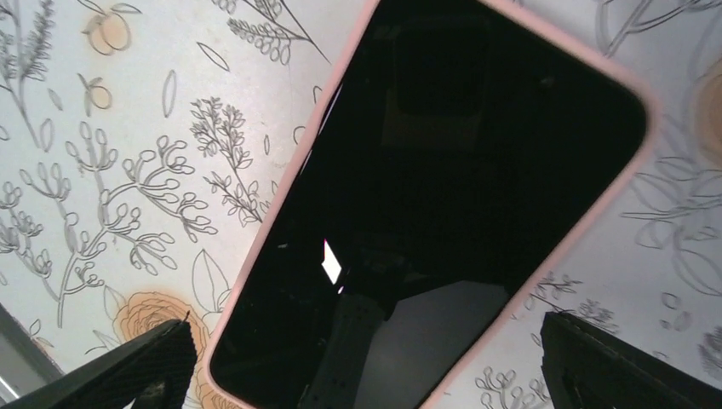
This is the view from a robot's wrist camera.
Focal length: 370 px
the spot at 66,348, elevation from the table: 0.0 inches
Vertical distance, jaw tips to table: 1.1 inches
